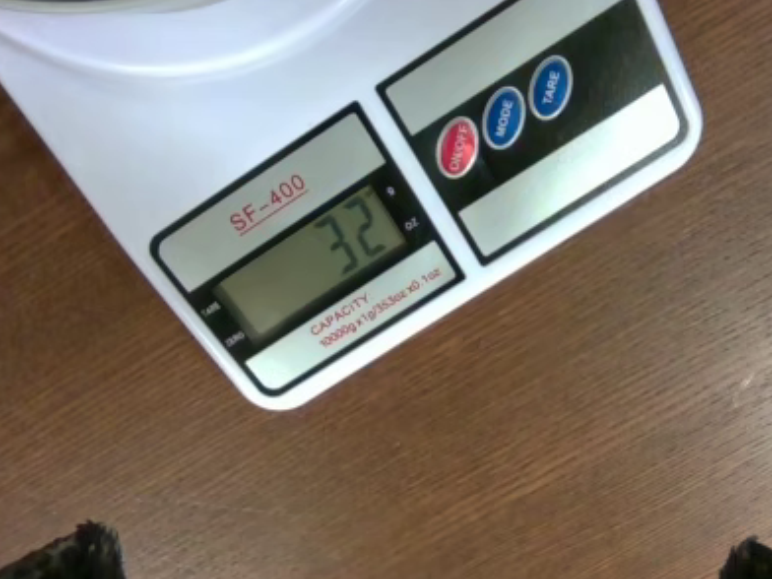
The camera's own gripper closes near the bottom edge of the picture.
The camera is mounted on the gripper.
pointing at the display located at 349,239: required horizontal and vertical move
[m] Leave out the unit. Count right and down as positive. [-0.022, -0.021]
How far in the gripper's pointing direction does the scale located at 333,148 lie beyond the fingertips, in m? Leave out the unit. 0.102
aim check on the scale located at 333,148, tolerance 0.034 meters nope
From the camera, how far is the display located at 349,239, in m? Leave out the unit. 0.176
